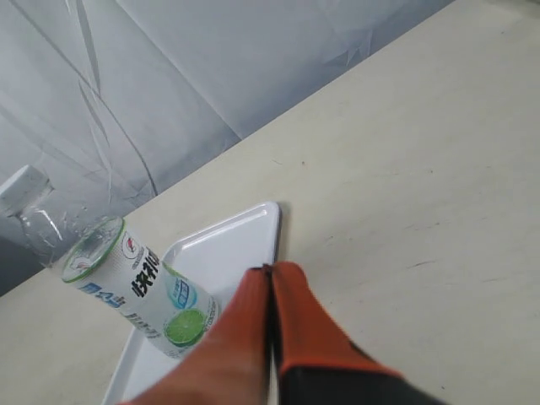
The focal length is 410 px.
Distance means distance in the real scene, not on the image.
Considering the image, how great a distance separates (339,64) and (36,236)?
0.61 meters

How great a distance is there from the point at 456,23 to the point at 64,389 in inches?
27.49

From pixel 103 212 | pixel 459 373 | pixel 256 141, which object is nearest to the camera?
pixel 459 373

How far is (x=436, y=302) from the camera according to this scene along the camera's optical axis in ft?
0.96

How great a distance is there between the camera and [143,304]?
1.202ft

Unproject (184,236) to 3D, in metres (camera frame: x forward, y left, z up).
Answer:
(0.615, 0.125, -0.074)

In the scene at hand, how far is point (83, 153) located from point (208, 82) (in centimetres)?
30.4

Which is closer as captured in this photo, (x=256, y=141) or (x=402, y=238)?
(x=402, y=238)

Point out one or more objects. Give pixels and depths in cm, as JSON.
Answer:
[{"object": "tray", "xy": [240, 232], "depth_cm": 51.2}]

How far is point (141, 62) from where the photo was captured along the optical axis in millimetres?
757

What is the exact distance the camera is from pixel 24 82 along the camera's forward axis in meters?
0.76

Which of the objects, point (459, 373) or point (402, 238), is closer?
point (459, 373)

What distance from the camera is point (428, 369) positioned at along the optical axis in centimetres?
26.2

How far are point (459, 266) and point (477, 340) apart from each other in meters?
0.06

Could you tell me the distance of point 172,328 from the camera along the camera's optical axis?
1.267 ft

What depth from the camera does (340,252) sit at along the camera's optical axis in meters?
0.39

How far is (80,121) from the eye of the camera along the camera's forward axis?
81.6cm

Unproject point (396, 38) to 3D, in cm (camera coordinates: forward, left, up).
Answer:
(75.8, -23.0, 26.8)
